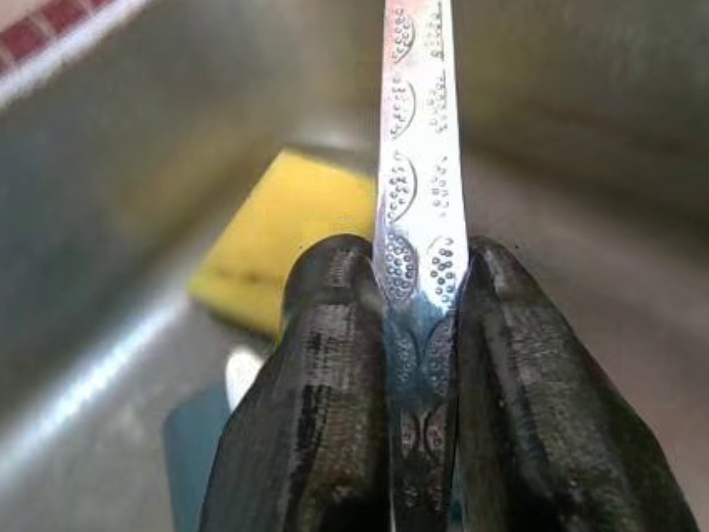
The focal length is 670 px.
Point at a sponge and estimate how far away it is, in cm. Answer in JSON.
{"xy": [306, 200], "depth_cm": 33.5}
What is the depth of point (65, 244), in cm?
27.9
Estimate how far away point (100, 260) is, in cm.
29.6
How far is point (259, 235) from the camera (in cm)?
32.7
